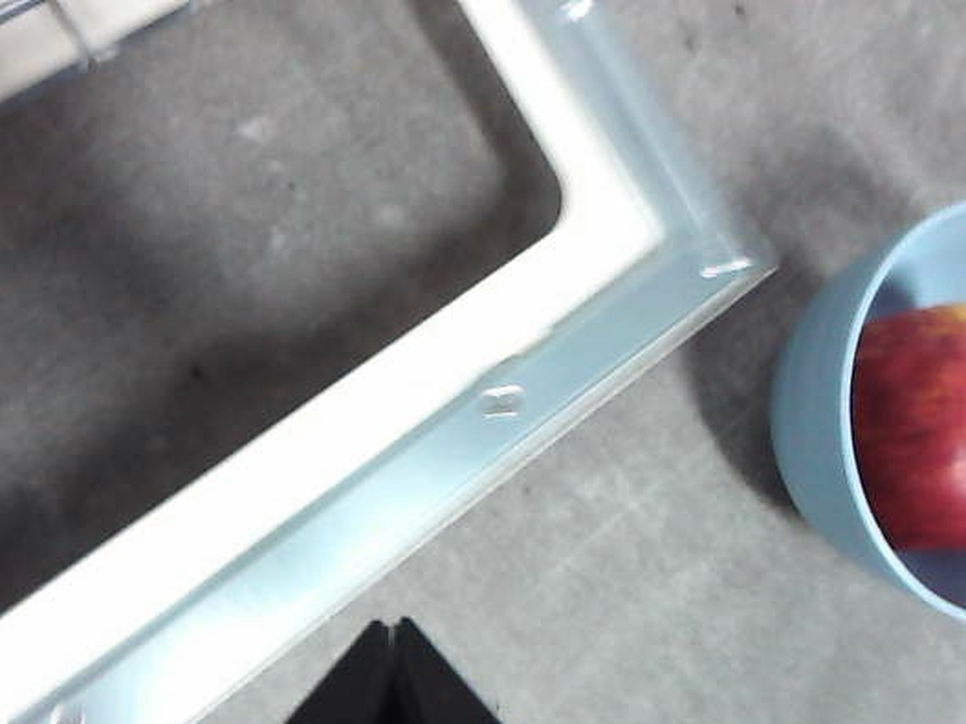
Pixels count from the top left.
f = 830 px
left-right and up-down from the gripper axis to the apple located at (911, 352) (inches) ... 5.6 right, 0.5 up
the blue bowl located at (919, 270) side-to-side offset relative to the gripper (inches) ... 6.6 right
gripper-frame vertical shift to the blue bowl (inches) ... 1.1 up
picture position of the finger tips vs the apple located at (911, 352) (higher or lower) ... lower
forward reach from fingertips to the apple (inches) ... 4.7
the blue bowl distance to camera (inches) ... 10.6
